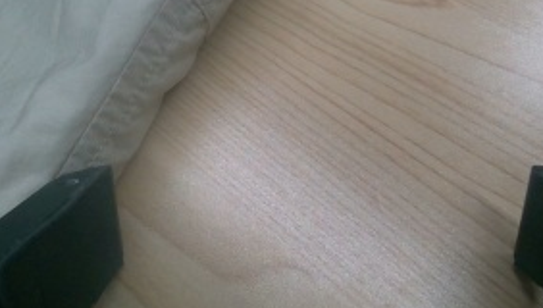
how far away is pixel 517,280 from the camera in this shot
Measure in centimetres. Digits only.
9.2

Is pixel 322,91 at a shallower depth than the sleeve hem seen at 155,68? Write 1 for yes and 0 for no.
0

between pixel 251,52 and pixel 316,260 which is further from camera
pixel 251,52

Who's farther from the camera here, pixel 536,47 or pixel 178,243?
pixel 536,47

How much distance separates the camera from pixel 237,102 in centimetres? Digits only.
11.6

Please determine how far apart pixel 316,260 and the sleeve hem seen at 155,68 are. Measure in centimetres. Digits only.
5.7

